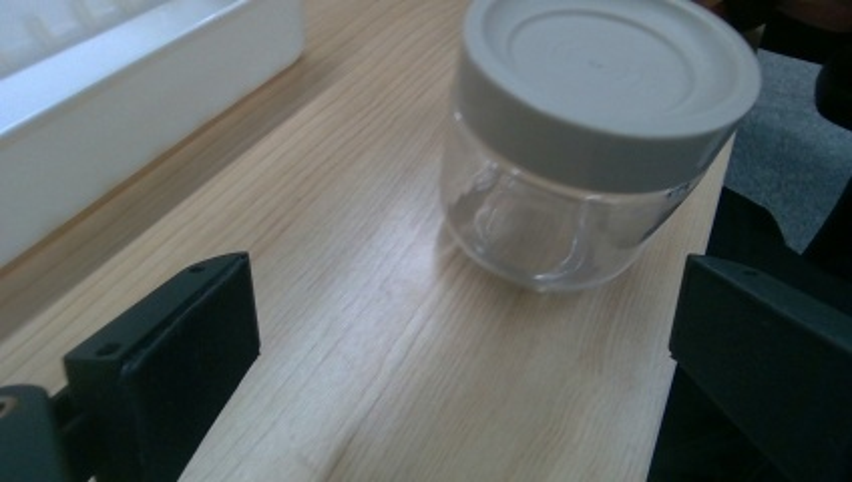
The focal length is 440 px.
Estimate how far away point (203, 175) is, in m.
0.199
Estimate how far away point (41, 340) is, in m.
0.152
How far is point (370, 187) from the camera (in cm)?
19.9
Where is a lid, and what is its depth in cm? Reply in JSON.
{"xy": [607, 85], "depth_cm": 11.9}
